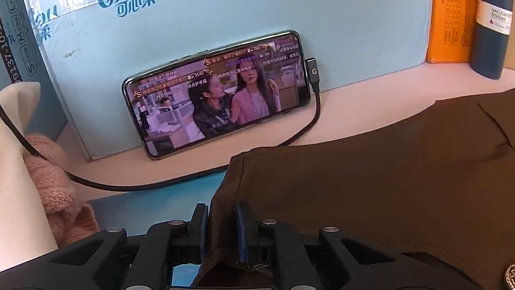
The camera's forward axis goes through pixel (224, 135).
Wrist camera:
**Question:** Relative to the camera, what is the 3D location of the phone? Give three values in inches along the axes x right, y down, z forward.
**Answer:** (-0.9, -1.4, 9.3)

